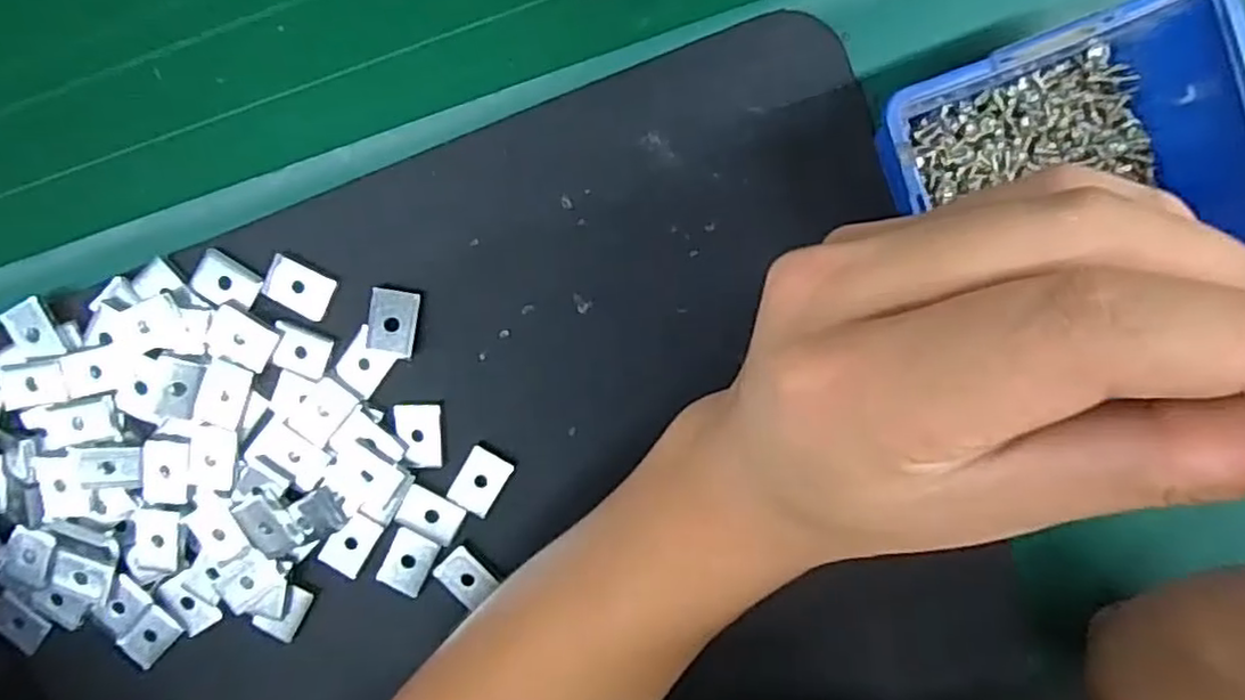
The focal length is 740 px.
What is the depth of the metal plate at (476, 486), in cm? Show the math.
Endpoints: (496, 454), (463, 510)
True size: about 2.8 cm
Apparent size = sqrt((496 - 463)^2 + (510 - 454)^2) = 65 px
Distance = focal length * true size / apparent size = 740 * 2.8 / 65 = 31.9 cm
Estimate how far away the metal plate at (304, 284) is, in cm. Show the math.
Endpoints: (267, 272), (329, 305)
True size: about 3.0 cm
Apparent size = sqrt((329 - 267)^2 + (305 - 272)^2) = 70 px
Distance = focal length * true size / apparent size = 740 * 3.0 / 70 = 31.7 cm
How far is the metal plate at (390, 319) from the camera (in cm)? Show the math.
Endpoints: (407, 290), (396, 358)
True size: about 2.9 cm
Apparent size = sqrt((407 - 396)^2 + (358 - 290)^2) = 69 px
Distance = focal length * true size / apparent size = 740 * 2.9 / 69 = 31.1 cm
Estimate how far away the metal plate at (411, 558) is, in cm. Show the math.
Endpoints: (421, 534), (395, 591)
True size: about 2.8 cm
Apparent size = sqrt((421 - 395)^2 + (591 - 534)^2) = 63 px
Distance = focal length * true size / apparent size = 740 * 2.8 / 63 = 32.9 cm
